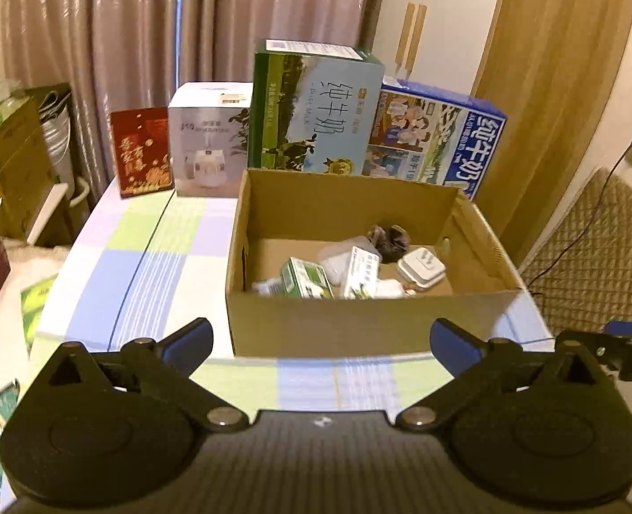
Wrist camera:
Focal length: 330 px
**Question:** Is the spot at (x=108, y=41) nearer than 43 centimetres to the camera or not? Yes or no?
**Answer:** No.

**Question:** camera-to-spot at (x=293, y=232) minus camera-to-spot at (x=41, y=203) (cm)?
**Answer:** About -42.2 centimetres.

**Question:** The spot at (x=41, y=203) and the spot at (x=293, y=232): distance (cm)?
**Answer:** About 112.9 centimetres.

